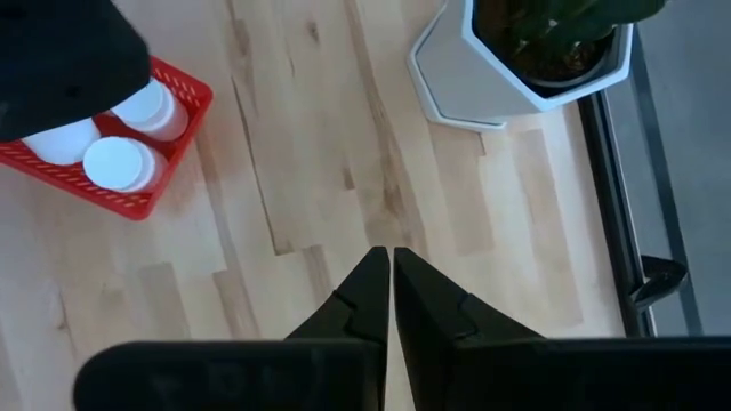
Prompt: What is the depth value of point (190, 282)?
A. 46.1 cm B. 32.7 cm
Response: B

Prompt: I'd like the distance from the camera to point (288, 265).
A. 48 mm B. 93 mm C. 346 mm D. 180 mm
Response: C

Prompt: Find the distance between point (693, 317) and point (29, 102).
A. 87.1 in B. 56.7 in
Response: A

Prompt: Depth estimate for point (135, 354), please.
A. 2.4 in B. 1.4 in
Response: B

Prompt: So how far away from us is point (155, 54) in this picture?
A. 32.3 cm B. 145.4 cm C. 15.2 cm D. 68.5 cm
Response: A

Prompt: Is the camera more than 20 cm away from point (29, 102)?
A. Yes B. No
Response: B

